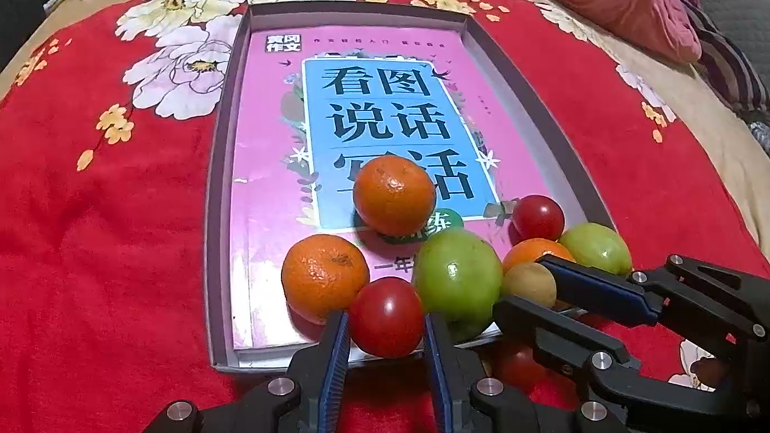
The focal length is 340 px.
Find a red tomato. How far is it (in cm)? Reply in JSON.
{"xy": [385, 318], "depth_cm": 11.1}
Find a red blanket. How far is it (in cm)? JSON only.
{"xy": [107, 225], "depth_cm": 15.6}
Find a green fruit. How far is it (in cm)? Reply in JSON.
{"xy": [592, 242], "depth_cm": 16.4}
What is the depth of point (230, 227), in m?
0.17
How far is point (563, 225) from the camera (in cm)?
18.6
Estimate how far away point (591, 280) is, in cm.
12.2
